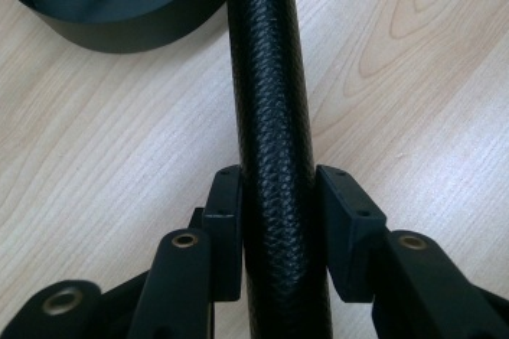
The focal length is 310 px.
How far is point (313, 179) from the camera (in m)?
0.097
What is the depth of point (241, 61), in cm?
9.8
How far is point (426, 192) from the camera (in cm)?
16.5
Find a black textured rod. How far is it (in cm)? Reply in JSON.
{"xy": [284, 241], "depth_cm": 8.8}
